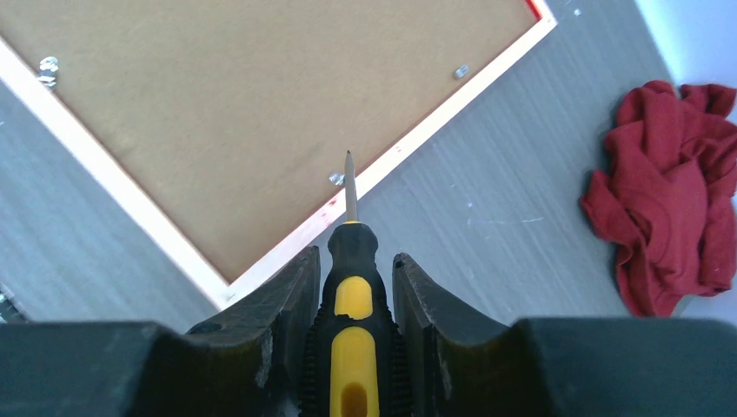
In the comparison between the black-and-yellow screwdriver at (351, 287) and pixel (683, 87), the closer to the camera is the black-and-yellow screwdriver at (351, 287).
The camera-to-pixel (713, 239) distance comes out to 43.2 cm.
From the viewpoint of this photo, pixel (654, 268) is 42.5 cm away.
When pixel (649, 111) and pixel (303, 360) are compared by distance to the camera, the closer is pixel (303, 360).
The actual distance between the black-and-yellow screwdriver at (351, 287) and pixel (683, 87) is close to 61.0 cm.
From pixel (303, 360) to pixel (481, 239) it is 29.9 cm.
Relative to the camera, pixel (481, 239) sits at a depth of 37.3 cm.
